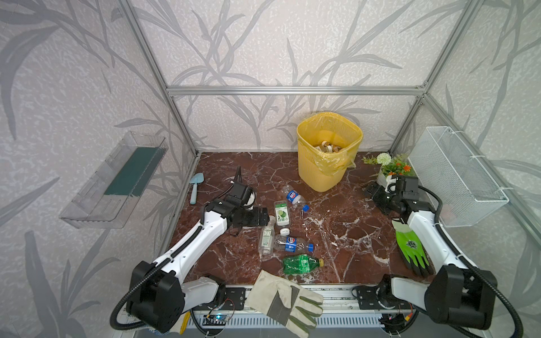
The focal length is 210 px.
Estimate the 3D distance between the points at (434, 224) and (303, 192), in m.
0.606
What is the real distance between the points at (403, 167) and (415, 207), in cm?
37.7
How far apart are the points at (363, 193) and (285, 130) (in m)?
0.587
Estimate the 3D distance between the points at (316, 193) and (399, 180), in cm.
43.9
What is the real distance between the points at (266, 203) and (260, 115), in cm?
46.3
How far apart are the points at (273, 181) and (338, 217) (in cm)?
37.6
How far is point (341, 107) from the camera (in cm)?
107.5
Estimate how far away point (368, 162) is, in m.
1.057
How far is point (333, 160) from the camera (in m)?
0.802
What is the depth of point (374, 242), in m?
0.895
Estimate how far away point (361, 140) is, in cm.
87.9
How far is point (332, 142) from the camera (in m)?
1.083
